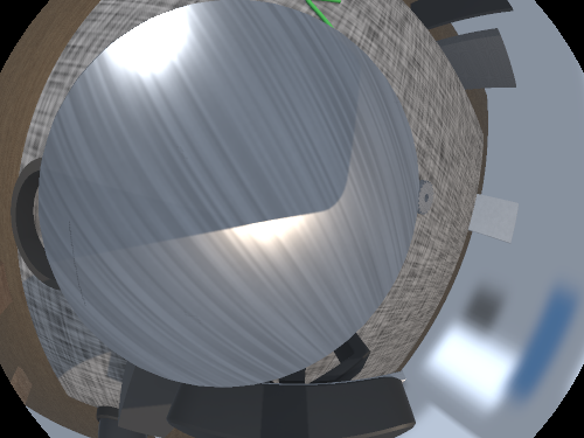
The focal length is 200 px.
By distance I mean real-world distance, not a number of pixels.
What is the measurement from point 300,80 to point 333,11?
229 mm

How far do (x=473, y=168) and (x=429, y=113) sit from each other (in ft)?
0.887

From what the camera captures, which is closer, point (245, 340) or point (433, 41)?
point (245, 340)

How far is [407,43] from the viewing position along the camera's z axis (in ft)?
0.575

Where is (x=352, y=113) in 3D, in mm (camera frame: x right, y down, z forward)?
(8, -14, 23)

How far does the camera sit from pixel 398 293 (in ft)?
0.889

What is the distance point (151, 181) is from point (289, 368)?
0.117ft

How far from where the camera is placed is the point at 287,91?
0.063 feet

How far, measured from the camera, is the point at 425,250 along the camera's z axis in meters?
0.279

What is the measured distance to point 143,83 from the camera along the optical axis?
1.3 cm

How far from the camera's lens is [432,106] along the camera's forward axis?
0.717 feet

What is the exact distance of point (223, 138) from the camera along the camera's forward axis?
0.018m

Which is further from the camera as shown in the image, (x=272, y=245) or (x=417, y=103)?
(x=417, y=103)

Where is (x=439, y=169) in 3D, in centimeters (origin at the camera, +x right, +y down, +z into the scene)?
(23.0, -7.6, 25.2)

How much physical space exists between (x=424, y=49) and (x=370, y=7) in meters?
0.124

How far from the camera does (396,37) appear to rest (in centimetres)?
16.6
